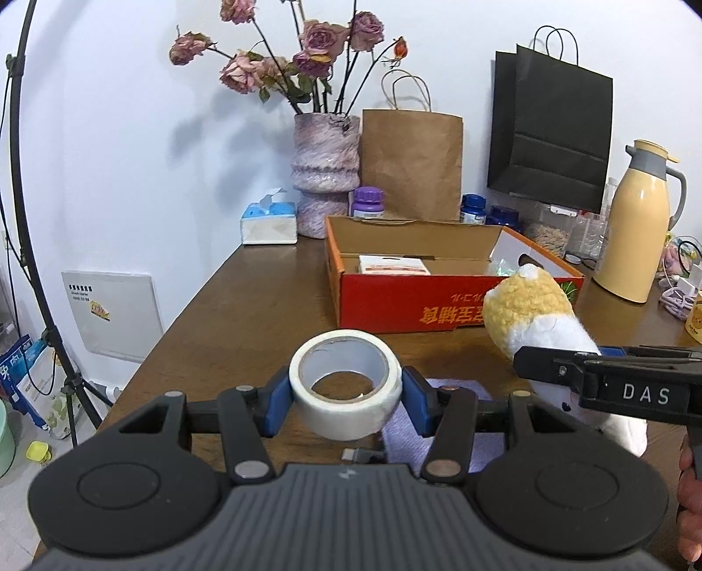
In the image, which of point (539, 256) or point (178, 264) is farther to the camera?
point (178, 264)

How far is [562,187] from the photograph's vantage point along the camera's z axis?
551mm

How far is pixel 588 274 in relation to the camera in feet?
1.887

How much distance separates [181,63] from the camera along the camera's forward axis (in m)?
0.424

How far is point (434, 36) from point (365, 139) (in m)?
0.294

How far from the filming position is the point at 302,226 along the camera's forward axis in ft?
2.067

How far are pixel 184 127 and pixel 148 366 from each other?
61.2cm

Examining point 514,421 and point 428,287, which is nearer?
point 514,421

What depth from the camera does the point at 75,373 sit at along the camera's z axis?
21.24 inches

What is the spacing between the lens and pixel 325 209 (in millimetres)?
602

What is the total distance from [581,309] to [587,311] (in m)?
0.011

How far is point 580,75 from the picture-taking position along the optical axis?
0.441 m

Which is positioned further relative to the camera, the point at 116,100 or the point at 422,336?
the point at 116,100

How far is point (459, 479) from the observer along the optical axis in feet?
0.183

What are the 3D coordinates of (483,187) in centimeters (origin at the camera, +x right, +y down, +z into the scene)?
(30.7, -24.2, 67.9)

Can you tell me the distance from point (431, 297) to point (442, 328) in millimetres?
46

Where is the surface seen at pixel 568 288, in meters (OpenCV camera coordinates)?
(0.282, -0.006, 0.353)

